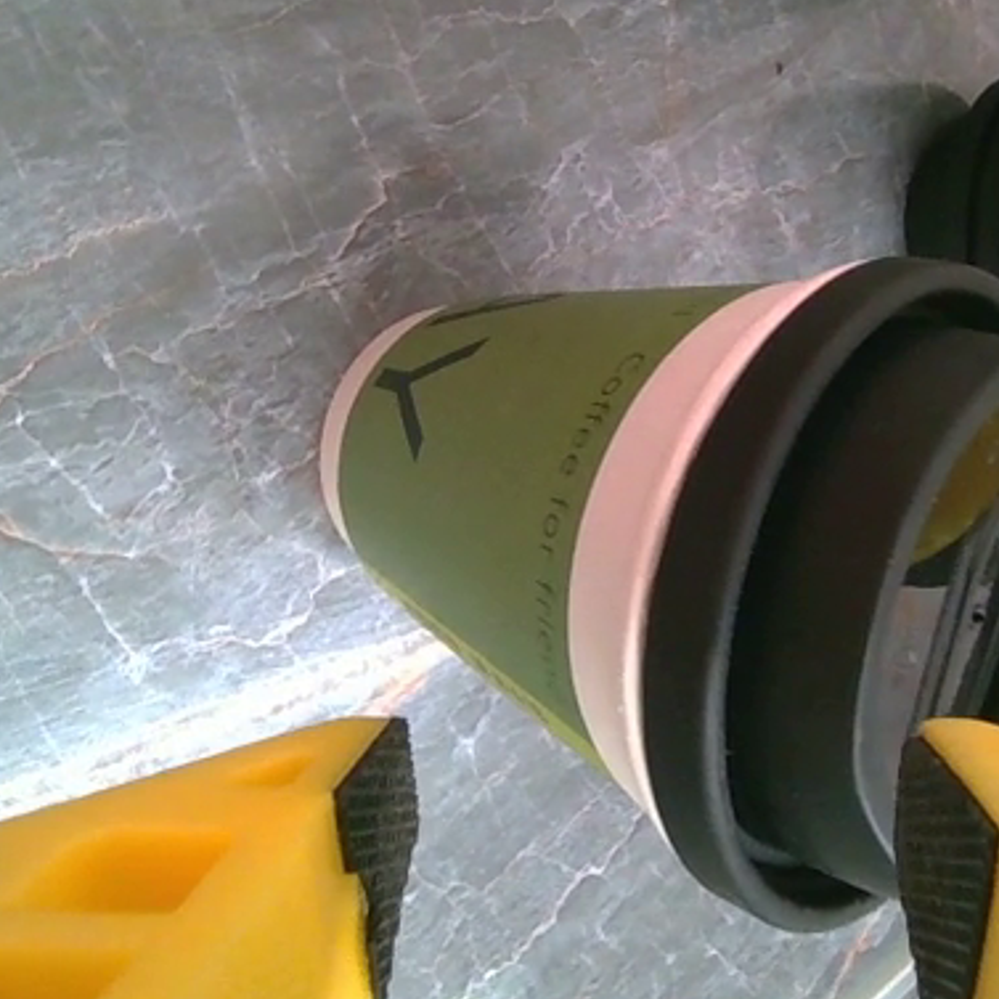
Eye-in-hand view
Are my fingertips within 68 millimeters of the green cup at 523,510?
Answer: yes
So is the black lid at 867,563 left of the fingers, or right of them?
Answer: right
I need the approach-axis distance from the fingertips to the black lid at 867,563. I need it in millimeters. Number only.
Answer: 21
